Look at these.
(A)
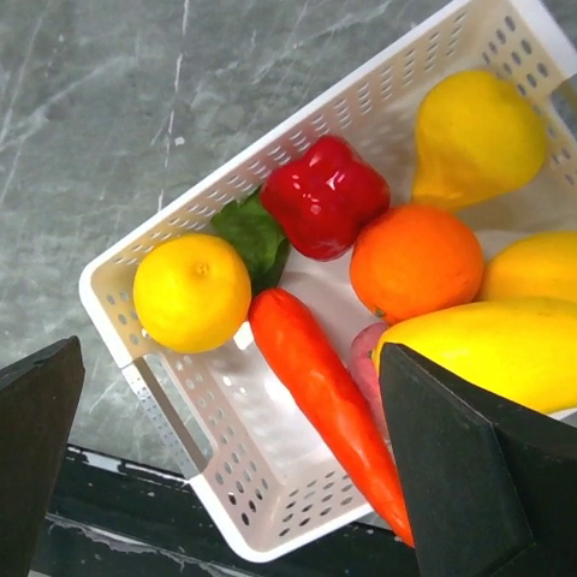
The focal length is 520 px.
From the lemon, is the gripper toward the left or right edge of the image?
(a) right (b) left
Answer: a
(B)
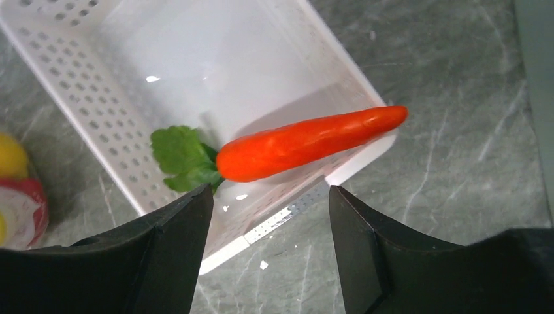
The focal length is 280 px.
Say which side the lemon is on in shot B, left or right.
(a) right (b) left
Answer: b
